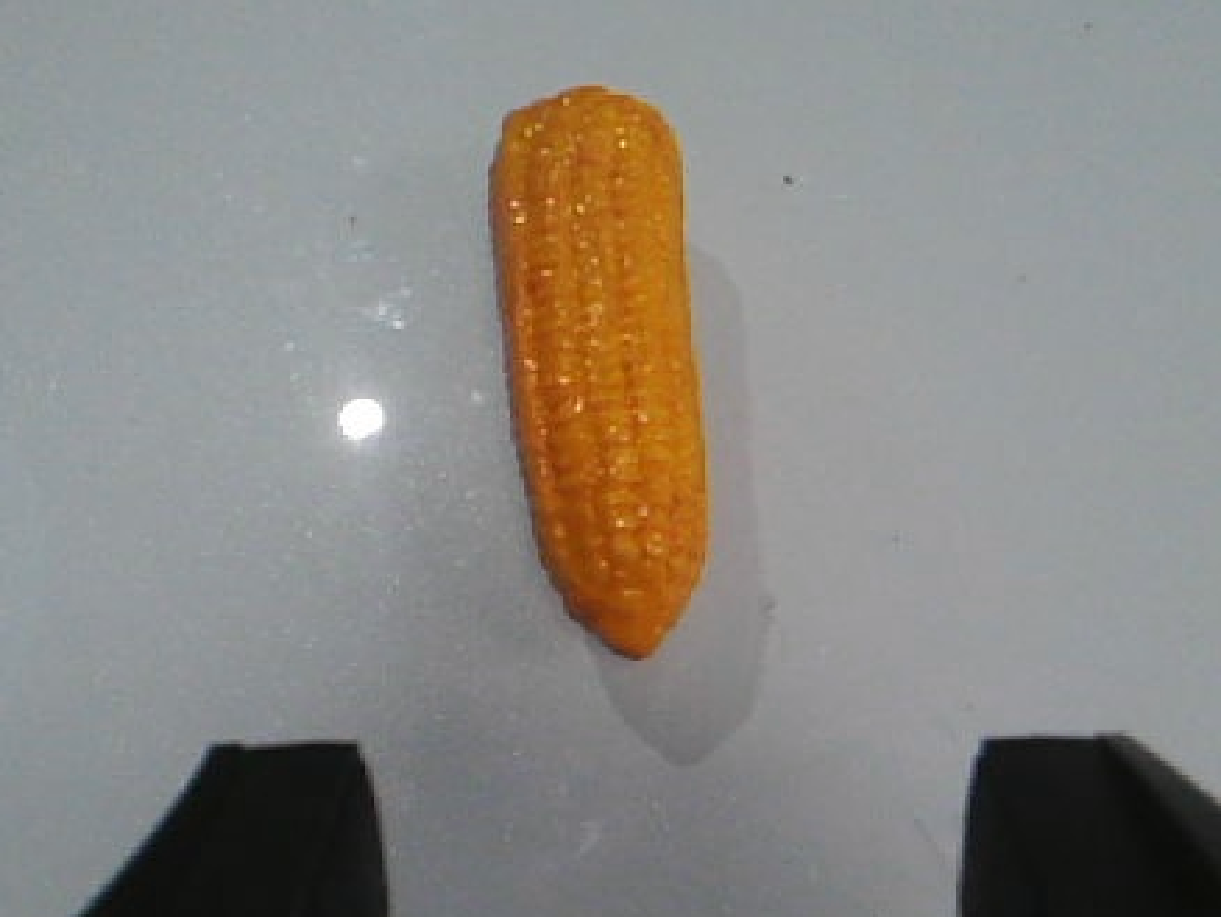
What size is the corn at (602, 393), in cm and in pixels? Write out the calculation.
Real span: about 12.9 cm
Opposite edges: (577, 90), (624, 654)
Span in pixels = sqrt((624 - 577)^2 + (654 - 90)^2) = 566 px
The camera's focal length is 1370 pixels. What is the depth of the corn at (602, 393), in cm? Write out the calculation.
Depth = focal length * real span / span in pixels = 1370 * 12.9 / 566 = 31.2 cm
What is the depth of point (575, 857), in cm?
27.8
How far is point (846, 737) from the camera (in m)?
0.285
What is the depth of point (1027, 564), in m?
0.299
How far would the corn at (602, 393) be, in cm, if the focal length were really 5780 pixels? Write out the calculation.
Depth = focal length * real span / span in pixels = 5780 * 12.9 / 566 = 131.7 cm
